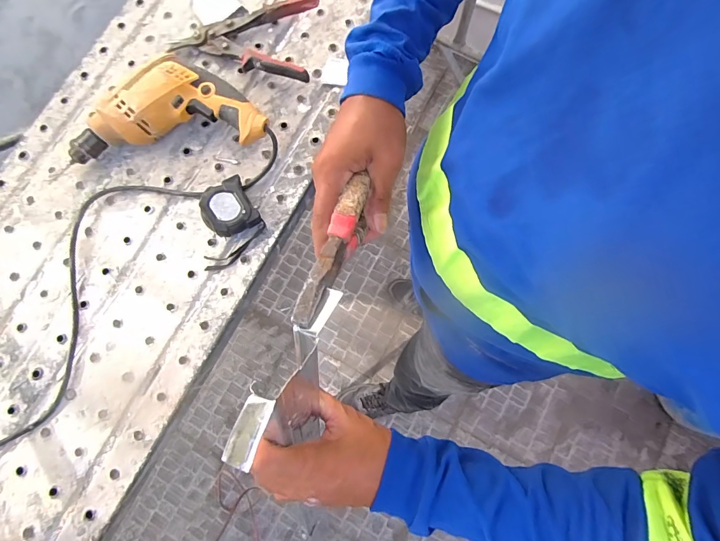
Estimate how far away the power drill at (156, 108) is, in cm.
53.9
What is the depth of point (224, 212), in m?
0.504
